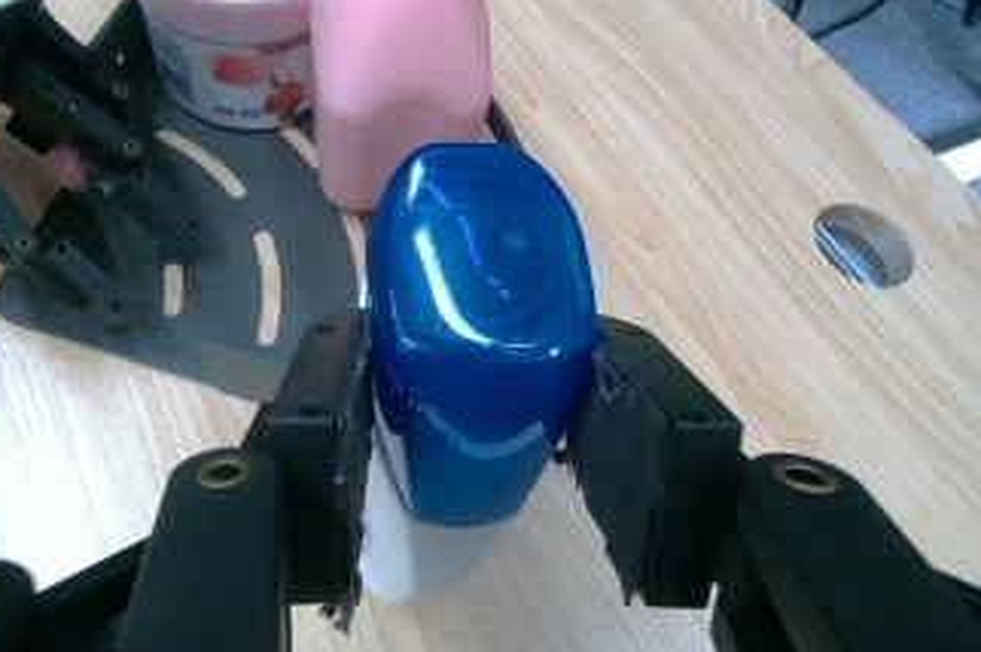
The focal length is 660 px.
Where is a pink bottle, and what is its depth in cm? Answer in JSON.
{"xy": [397, 22], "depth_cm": 21.6}
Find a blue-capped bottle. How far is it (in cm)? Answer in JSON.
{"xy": [482, 303], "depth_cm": 9.3}
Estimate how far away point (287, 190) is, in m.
0.302
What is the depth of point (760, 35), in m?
0.391
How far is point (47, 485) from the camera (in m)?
0.233
